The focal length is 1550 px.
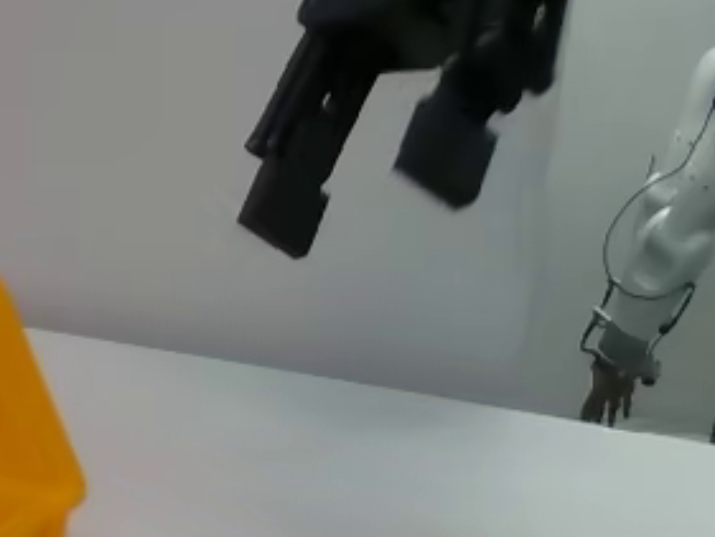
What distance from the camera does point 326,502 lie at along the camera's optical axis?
64.5 cm

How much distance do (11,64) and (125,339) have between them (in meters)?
0.16

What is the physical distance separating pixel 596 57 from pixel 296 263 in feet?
6.26

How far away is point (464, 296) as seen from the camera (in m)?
0.83

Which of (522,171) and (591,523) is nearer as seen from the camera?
(591,523)

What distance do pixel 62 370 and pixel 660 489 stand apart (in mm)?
297

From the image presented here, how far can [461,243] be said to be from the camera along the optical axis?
825 millimetres

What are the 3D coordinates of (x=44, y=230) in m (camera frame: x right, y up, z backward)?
(-0.169, 0.021, -0.850)

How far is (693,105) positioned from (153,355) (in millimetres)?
1454

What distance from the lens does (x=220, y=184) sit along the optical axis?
0.83m

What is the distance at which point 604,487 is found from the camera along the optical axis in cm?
70.5

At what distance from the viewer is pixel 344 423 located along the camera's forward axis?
0.74 m

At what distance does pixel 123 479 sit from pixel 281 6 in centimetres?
28.4

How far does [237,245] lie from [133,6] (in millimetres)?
138

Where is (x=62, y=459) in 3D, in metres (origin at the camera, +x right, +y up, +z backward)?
(-0.087, -0.056, -0.464)

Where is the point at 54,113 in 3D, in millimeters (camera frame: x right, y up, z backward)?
(-161, 83, -835)

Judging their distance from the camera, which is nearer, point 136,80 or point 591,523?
point 591,523

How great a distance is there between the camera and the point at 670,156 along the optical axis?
2.11 m

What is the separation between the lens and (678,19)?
8.568 ft

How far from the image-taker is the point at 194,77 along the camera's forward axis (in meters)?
0.82

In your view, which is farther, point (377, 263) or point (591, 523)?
point (377, 263)
